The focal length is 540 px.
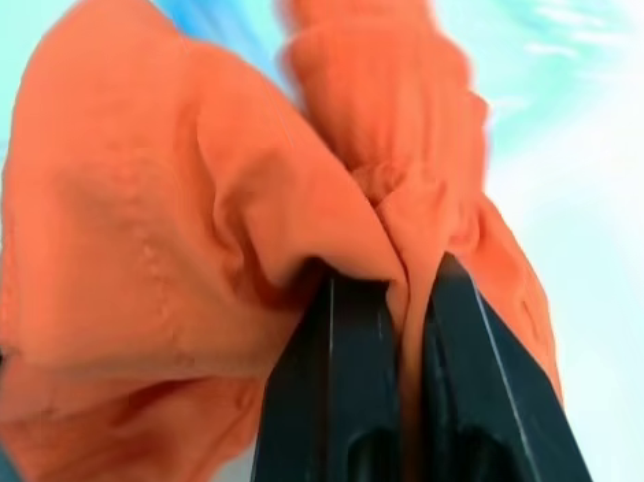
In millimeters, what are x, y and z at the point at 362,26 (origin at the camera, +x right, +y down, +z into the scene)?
(8, -41, 102)

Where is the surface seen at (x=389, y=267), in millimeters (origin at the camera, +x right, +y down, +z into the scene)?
(9, 3, 70)

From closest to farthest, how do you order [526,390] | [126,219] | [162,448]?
[526,390]
[126,219]
[162,448]

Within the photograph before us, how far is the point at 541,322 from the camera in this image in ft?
0.399

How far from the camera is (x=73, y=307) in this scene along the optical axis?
0.084 m

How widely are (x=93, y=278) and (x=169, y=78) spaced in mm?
34

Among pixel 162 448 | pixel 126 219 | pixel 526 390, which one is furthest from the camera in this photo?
pixel 162 448

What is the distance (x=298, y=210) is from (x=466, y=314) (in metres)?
0.026

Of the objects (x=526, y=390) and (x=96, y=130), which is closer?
(x=526, y=390)

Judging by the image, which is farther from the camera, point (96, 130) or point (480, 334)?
point (96, 130)

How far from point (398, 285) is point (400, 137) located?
29mm

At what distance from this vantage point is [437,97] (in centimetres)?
9.6

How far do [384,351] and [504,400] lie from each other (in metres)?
0.014

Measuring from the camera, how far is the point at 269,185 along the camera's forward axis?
77 mm

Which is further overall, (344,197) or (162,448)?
(162,448)

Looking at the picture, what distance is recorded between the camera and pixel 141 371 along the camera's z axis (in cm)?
8.7

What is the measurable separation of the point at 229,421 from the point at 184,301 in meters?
0.042

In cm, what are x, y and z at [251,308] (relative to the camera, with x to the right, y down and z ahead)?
(-1.0, 1.0, 8.3)

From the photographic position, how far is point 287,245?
7.4 centimetres

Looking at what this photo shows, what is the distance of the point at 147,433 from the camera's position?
113 mm

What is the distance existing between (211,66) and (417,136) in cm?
3.7

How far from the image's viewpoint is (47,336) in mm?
84

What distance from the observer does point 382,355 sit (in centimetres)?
6.4
